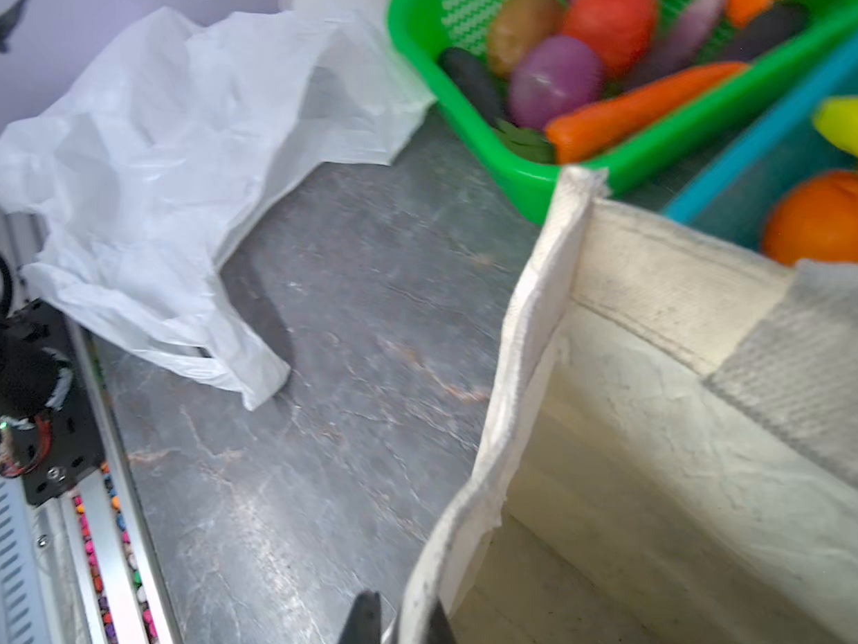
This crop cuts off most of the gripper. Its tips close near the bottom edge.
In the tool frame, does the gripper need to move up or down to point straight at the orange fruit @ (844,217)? The gripper should go up.
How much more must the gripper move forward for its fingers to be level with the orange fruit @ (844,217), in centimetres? 22cm or so.
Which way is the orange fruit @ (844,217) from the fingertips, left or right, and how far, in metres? Approximately 0.27m right.
